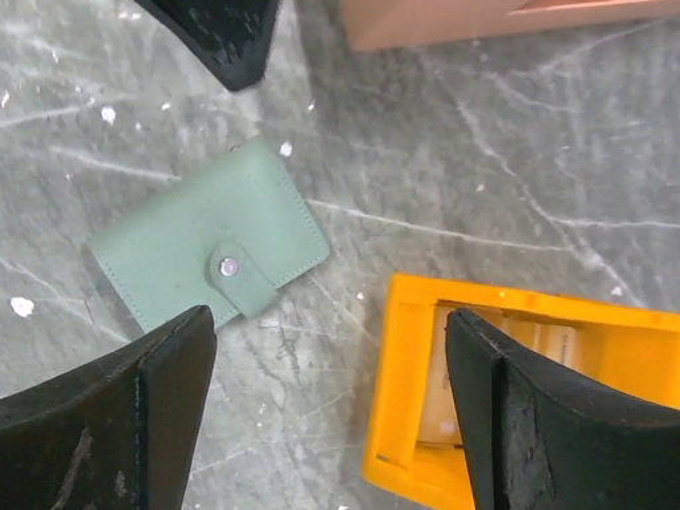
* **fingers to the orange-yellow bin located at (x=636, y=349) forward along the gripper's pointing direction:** 8.1 centimeters
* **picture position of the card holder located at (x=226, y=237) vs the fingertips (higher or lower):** higher
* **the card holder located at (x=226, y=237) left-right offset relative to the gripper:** left: 6.2 centimeters
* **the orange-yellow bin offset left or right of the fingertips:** right: 18.5 centimeters
